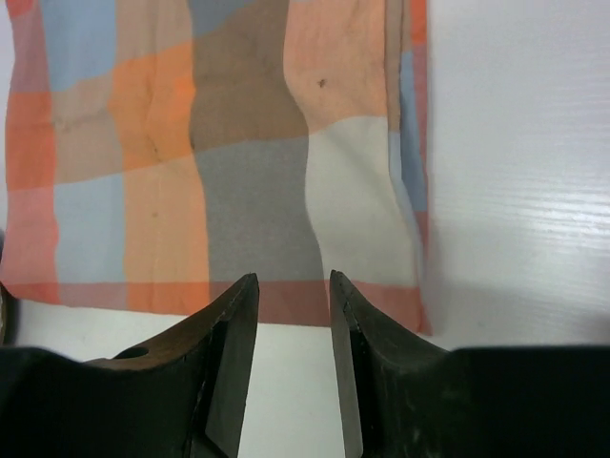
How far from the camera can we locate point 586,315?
0.615 ft

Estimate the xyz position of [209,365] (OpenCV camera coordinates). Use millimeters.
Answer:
(-19, 27, 75)

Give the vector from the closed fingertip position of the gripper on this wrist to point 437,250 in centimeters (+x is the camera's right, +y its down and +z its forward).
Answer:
(8.2, -0.8, 7.2)

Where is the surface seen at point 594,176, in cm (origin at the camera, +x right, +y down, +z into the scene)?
(14.4, -2.7, 18.7)

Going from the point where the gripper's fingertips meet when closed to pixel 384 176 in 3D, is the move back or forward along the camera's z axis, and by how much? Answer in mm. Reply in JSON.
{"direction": "forward", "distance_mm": 82}

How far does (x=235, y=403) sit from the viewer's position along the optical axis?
99mm

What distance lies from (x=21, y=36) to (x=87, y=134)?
7.38 inches

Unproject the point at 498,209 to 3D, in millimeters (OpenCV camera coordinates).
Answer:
(106, -12, 207)

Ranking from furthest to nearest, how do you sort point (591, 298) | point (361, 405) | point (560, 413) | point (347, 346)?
point (591, 298) > point (347, 346) > point (361, 405) > point (560, 413)

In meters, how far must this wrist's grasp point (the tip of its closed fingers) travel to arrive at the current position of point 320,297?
0.11

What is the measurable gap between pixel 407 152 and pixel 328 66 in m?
0.08

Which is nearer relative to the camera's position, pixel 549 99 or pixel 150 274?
pixel 549 99

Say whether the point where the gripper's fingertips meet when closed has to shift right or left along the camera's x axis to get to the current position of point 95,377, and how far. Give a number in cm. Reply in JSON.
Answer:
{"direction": "left", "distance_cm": 1.8}

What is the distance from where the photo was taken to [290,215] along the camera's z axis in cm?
26.7

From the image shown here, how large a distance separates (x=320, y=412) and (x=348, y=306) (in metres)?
0.18

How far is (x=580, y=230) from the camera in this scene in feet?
0.62

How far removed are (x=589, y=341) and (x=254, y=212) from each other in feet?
0.71

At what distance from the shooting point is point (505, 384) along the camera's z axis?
0.03 meters

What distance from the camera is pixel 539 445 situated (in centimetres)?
2.9

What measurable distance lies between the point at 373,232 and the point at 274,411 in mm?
152

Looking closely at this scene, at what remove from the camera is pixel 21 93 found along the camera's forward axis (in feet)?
1.44

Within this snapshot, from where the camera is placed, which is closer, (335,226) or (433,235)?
(433,235)

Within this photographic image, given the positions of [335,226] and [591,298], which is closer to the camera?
[591,298]

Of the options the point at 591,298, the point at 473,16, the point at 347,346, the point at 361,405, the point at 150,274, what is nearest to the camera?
the point at 361,405

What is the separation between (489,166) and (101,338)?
14.64 inches

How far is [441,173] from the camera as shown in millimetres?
219

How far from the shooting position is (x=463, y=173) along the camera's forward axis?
0.21m
